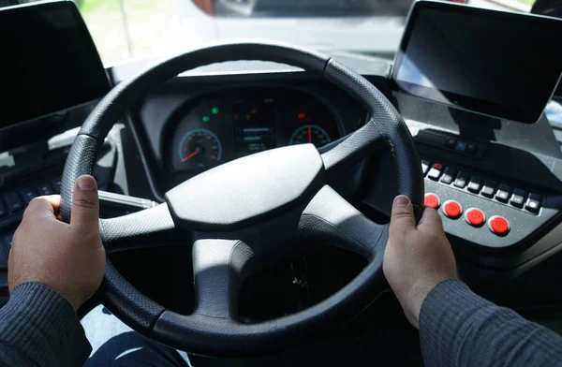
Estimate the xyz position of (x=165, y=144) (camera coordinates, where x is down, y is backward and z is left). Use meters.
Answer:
(-0.10, -1.16, 0.29)

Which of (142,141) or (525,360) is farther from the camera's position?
(142,141)

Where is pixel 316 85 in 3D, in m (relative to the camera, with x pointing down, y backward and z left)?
(-0.24, -1.13, -0.09)

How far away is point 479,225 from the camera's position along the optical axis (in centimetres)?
100

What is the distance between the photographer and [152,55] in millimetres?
1269

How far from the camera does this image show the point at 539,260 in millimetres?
994

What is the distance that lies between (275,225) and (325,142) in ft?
1.32

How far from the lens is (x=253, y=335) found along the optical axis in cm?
64

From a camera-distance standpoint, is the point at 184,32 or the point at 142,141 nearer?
the point at 142,141

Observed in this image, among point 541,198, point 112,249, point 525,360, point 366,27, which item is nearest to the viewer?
point 525,360

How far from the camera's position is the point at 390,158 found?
3.51 feet

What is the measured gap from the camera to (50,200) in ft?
2.40

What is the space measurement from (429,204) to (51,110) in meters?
0.88

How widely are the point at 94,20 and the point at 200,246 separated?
0.88 meters

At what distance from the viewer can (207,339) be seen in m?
0.64

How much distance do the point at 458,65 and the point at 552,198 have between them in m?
0.36

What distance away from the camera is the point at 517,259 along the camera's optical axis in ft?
3.26

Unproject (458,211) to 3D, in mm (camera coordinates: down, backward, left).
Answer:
(61, -1016, -391)

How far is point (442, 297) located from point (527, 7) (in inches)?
35.4

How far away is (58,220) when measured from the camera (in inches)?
27.1

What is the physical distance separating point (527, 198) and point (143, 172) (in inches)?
35.3

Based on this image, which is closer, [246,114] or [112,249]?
[112,249]

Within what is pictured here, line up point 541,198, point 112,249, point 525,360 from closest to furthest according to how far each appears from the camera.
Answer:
point 525,360, point 112,249, point 541,198
